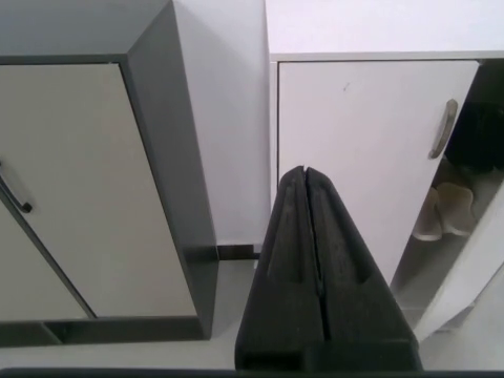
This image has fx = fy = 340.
Would you mind estimating how wide the white slipper @ (457, 195) is in centimetres? Tell me briefly.
Answer: Width-wise, the white slipper @ (457, 195) comes in at 6.9cm.
Roughly how far is the black handle @ (24, 206) from the white slipper @ (457, 195) in the actual scene in centimetres? Tell me briefly.
Answer: Going straight from the black handle @ (24, 206) to the white slipper @ (457, 195) covers 86.6cm.
Please tell me the depth of the black handle @ (24, 206) as seen from the camera. Report lengths in centimetres. Tell me briefly.
Answer: Seen from the camera, the black handle @ (24, 206) lies at a depth of 55.9cm.
